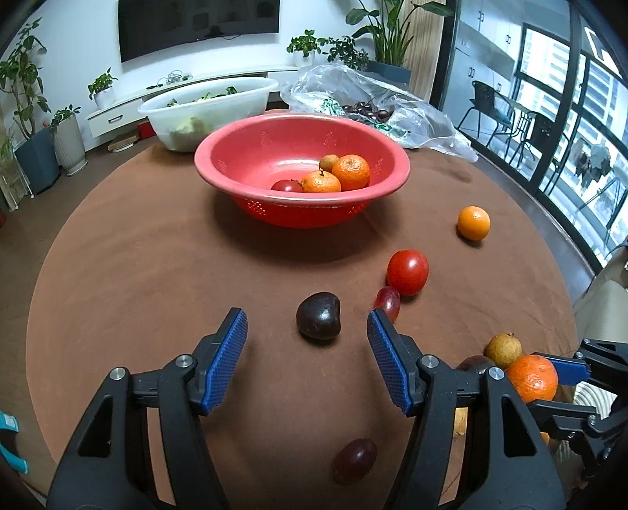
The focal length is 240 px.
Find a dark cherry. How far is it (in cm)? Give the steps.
Pixel: (318, 318)
Edges: (318, 292), (318, 343)
Size in the image = 343 - 292 = 51 px
True size ~ 3.1 cm
Distance = focal length * true size / size in the image = 240 * 3.1 / 51 = 14.6 cm
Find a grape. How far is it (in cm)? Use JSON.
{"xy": [388, 301], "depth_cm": 14.9}
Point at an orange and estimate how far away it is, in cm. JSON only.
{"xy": [473, 223], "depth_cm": 19.8}
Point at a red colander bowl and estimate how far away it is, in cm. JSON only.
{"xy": [251, 157], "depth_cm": 26.1}
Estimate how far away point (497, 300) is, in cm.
16.6
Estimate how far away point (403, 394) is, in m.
0.063
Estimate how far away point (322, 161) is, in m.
0.258
